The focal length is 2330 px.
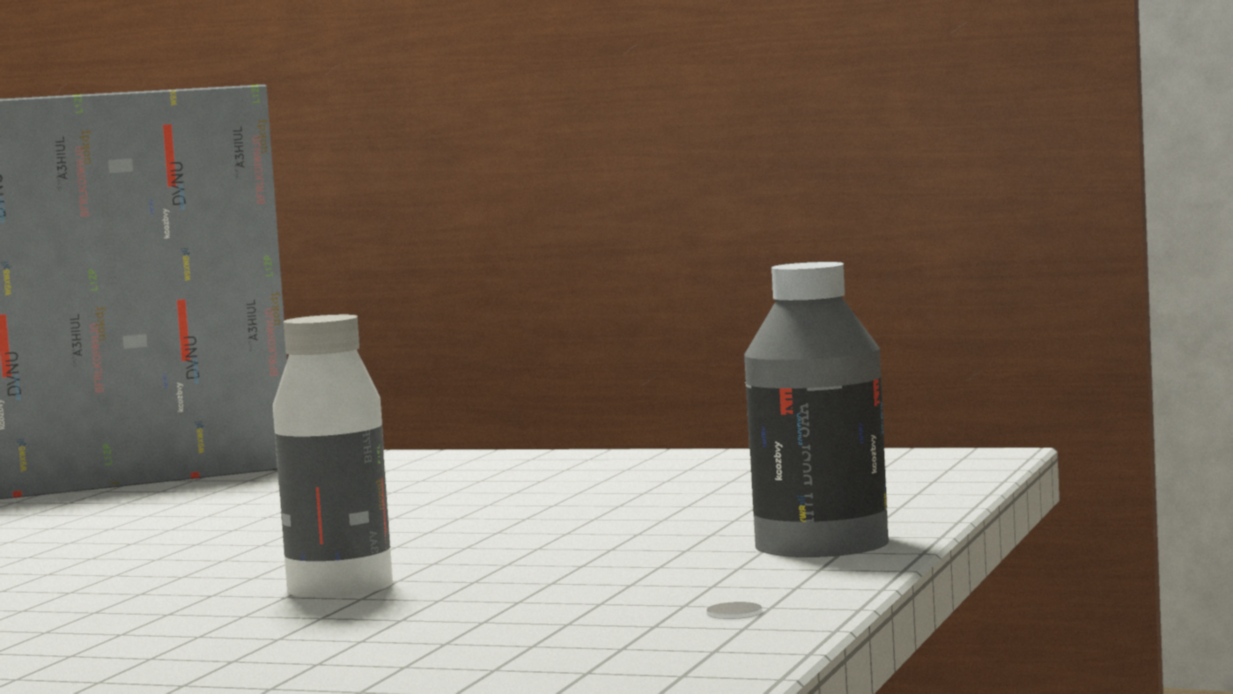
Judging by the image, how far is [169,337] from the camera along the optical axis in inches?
50.15

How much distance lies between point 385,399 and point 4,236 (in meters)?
0.451

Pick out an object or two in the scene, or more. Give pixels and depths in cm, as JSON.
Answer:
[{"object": "bottle", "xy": [815, 422], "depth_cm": 96.1}]

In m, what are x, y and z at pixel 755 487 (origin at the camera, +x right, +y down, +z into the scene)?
(0.059, 0.059, 0.984)

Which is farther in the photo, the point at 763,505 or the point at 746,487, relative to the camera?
the point at 746,487

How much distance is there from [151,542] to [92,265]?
22.0 cm

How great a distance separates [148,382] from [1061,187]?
0.582 meters

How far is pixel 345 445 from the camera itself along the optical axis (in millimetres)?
940

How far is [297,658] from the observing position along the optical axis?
842 mm

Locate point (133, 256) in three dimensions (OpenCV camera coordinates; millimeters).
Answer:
(-262, -49, 1264)

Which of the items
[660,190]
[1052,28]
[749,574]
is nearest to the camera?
[749,574]

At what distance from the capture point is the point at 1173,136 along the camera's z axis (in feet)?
12.415

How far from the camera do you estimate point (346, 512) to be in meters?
0.942

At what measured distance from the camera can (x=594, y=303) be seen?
1587mm

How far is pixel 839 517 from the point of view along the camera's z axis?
0.965 meters

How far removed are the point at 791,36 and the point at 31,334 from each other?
0.540 metres

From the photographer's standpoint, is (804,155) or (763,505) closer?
(763,505)

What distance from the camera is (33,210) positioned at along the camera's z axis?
1.245 m
